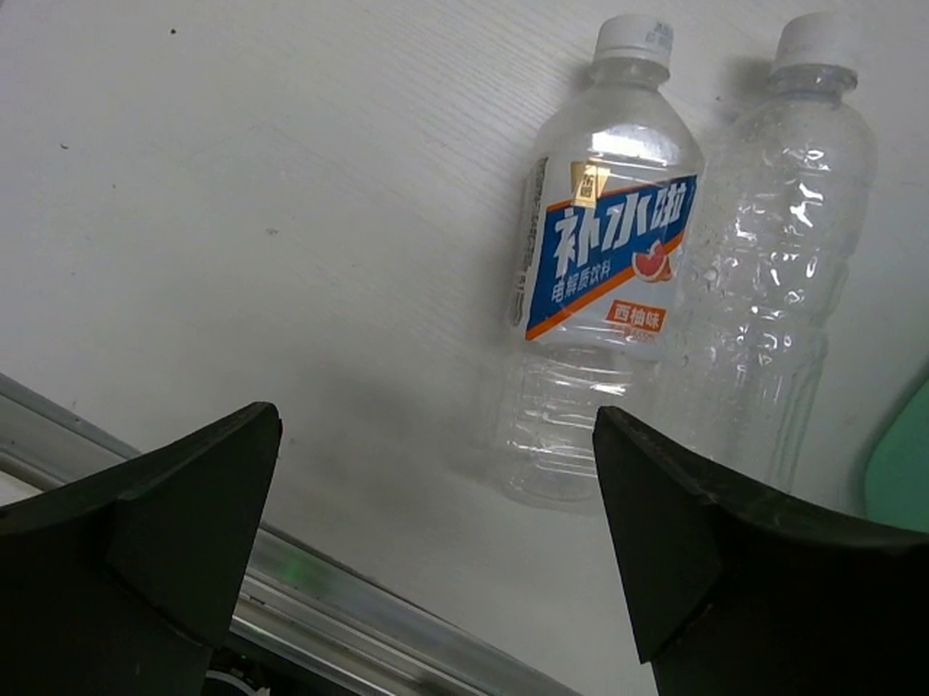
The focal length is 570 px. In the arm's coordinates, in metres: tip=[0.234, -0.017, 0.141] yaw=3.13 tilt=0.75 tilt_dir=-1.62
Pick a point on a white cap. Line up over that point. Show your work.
White cap: at (643, 36)
Spot straight below the gripper: (436, 350)
Offset right in the picture: about 0.078 m
Offset up in the picture: about 0.126 m
Picture right, in the arm's axes = (cos(yaw), sin(yaw)) = (cos(3.13), sin(3.13)) = (-1.000, 0.012)
Picture up, in the arm's axes = (-sin(yaw), cos(yaw)) = (-0.012, -1.000)
Move = offset right * picture right + offset up * picture up = 0.078 * (-1.000, 0.012) + 0.126 * (-0.012, -1.000) = (-0.080, -0.125) m
Target = tip + move = (0.234, -0.017) + (-0.080, -0.125) = (0.154, -0.142) m
Distance to move = sqrt((-0.080)^2 + (-0.125)^2) = 0.148 m
Lined up before the move (within 0.02 m)? 0.148 >= 0.02, so no
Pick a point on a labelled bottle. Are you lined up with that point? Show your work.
Labelled bottle: at (611, 184)
Spot straight below the gripper: (436, 350)
Offset right in the picture: about 0.063 m
Offset up in the picture: about 0.070 m
Picture right, in the arm's axes = (cos(yaw), sin(yaw)) = (cos(3.13), sin(3.13)) = (-1.000, 0.012)
Picture up, in the arm's axes = (-sin(yaw), cos(yaw)) = (-0.012, -1.000)
Move = offset right * picture right + offset up * picture up = 0.063 * (-1.000, 0.012) + 0.070 * (-0.012, -1.000) = (-0.064, -0.069) m
Target = tip + move = (0.234, -0.017) + (-0.064, -0.069) = (0.170, -0.086) m
Distance to move = sqrt((-0.064)^2 + (-0.069)^2) = 0.094 m
Lined up (within 0.02 m)? 0.094 >= 0.02, so no
